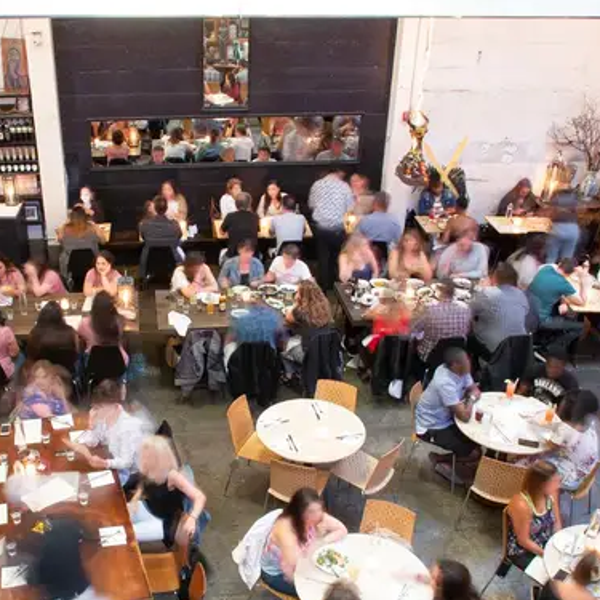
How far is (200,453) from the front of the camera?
21.7ft

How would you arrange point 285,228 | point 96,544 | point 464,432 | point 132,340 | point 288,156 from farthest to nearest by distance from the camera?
1. point 288,156
2. point 285,228
3. point 132,340
4. point 464,432
5. point 96,544

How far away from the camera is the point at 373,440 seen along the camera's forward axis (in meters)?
6.96

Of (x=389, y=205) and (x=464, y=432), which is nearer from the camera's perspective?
(x=464, y=432)

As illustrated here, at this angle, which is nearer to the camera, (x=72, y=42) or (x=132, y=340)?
(x=132, y=340)

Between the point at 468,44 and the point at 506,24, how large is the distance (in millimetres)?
487

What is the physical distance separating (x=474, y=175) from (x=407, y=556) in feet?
25.0

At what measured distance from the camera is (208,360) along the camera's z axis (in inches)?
288

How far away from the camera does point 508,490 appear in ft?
18.4

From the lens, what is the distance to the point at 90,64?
1007 centimetres

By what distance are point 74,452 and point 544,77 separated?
8347 millimetres

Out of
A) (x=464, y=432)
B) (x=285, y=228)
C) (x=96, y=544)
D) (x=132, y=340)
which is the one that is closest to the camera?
(x=96, y=544)

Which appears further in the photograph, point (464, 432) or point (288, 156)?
point (288, 156)

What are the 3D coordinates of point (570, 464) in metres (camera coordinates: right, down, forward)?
(1.82, 1.13, 5.68)

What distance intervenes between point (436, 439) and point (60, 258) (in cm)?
594

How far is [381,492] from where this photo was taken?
631 centimetres

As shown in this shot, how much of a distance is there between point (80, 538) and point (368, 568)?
5.36ft

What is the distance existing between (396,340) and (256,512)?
2.17m

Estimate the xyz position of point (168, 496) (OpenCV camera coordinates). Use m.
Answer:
(-0.81, 1.21, 4.88)

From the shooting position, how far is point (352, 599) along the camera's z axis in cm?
393

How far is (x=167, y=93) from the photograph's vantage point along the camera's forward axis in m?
10.4

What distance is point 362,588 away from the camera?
4.47 m

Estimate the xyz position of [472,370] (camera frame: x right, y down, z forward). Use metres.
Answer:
(1.51, 0.63, 7.34)
